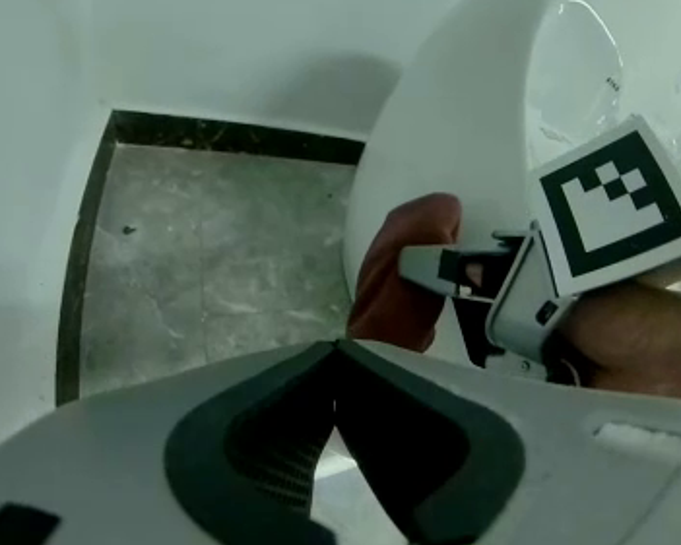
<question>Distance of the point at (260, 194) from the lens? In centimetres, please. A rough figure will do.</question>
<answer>62 centimeters</answer>
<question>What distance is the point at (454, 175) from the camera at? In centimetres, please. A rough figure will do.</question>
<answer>29 centimeters</answer>
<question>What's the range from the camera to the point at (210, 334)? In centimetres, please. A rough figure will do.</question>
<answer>47 centimeters</answer>
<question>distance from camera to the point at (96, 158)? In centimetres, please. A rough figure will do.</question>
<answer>39 centimeters</answer>
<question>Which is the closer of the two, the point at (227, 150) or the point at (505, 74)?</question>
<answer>The point at (505, 74)</answer>
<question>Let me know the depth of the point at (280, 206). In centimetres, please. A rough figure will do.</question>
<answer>63 centimeters</answer>
